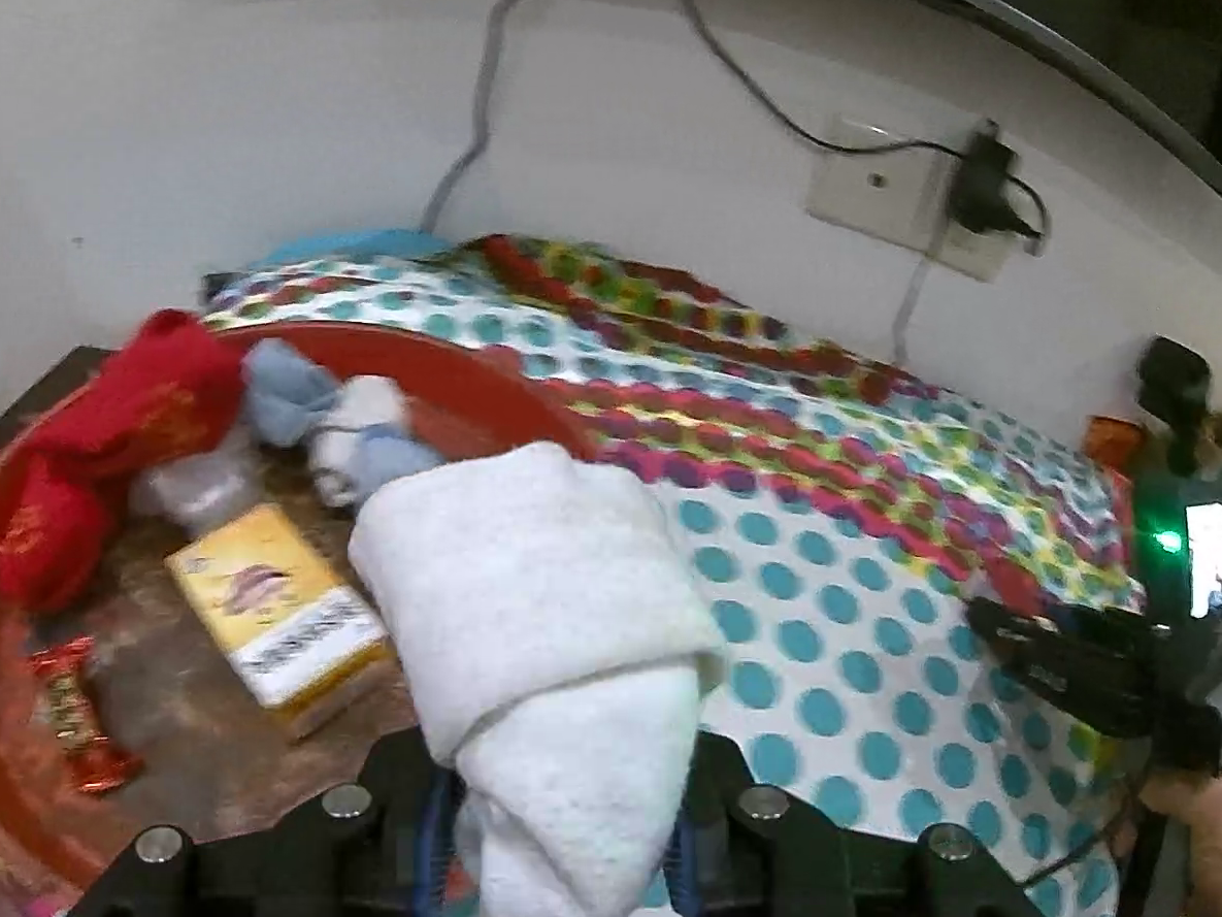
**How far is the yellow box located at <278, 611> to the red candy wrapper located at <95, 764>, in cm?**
9.4 cm.

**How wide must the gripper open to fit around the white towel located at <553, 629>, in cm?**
4.4 cm.

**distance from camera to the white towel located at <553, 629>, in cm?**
8.2 cm.

